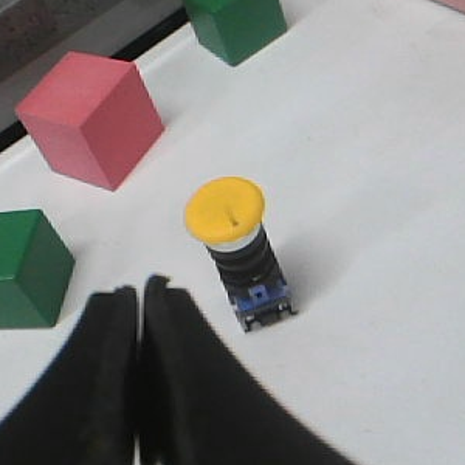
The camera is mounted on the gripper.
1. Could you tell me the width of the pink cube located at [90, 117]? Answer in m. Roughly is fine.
That'd be about 0.08 m.
